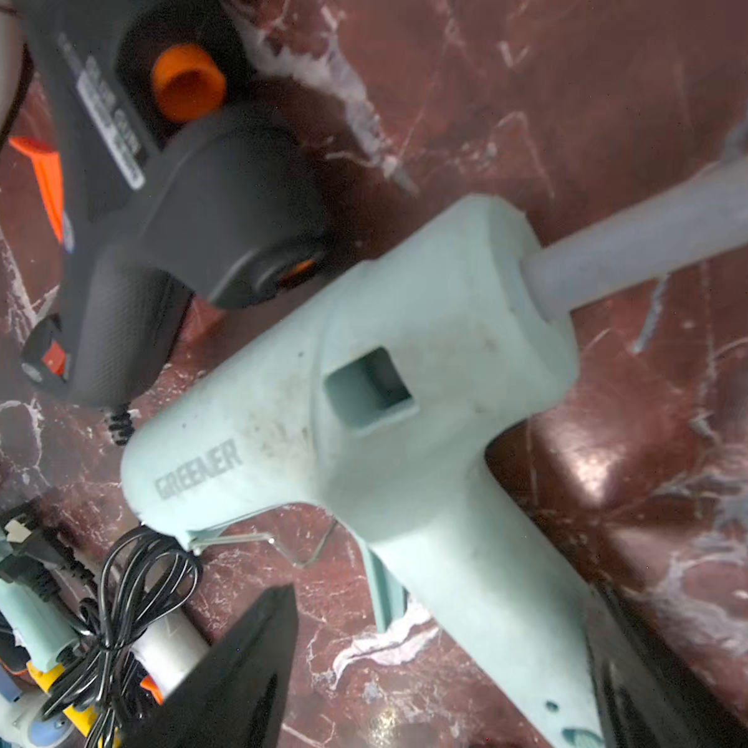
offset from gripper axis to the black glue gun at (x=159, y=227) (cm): 6.8 left, 7.1 up
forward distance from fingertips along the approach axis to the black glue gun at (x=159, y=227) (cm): 4.2
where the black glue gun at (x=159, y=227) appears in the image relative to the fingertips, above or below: above
